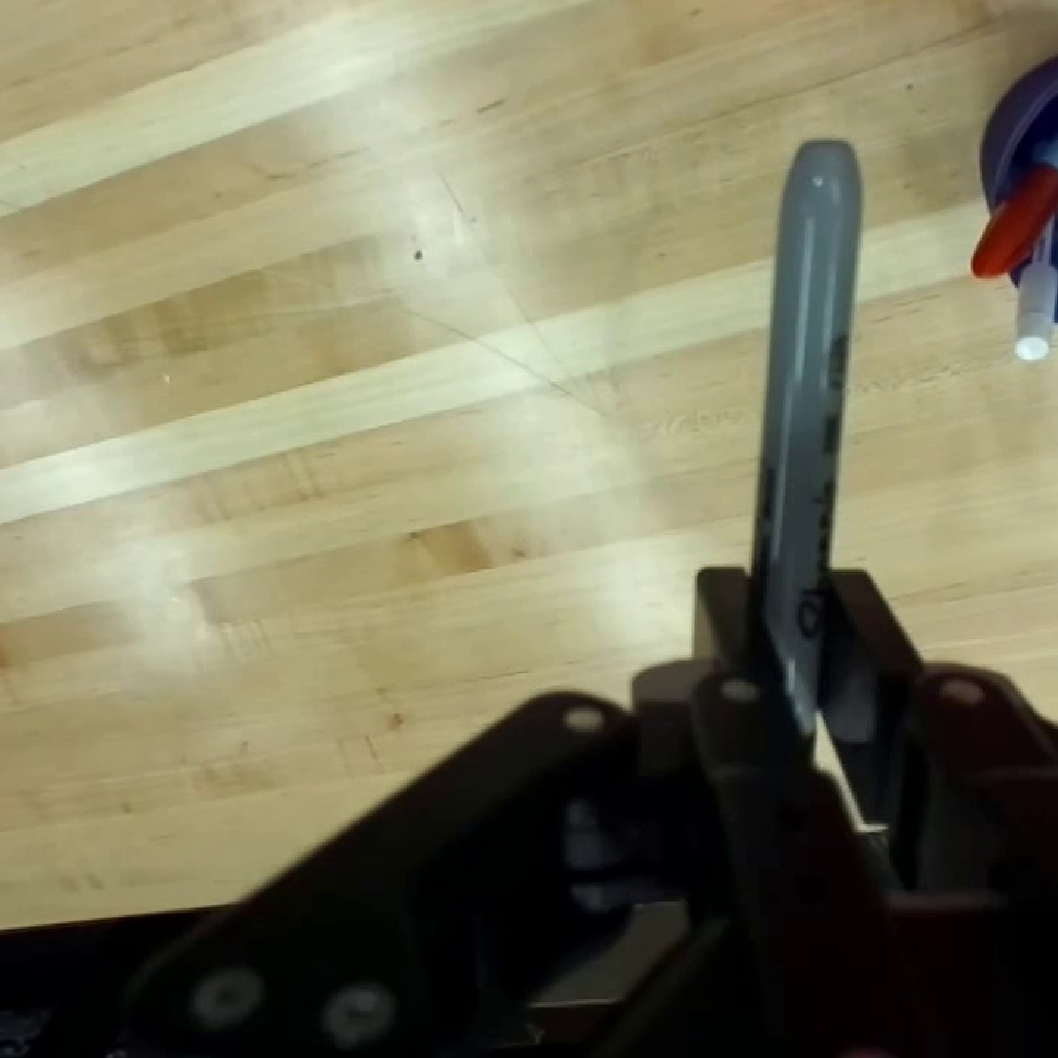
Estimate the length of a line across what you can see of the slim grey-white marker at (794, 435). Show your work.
Actual size ≈ 1.1 cm
Edges: (761, 432), (840, 439)
Size in pixels = sqrt((840 - 761)^2 + (439 - 432)^2) = 79 px
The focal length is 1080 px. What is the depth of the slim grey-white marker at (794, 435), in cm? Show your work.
Depth = focal length * actual size / size in pixels = 1080 * 1.1 / 79 = 15.0 cm
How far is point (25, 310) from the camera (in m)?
0.458
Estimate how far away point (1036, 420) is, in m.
0.420
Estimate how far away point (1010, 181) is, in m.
0.309
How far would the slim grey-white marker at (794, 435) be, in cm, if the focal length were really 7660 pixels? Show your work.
Depth = focal length * actual size / size in pixels = 7660 * 1.1 / 79 = 106.7 cm
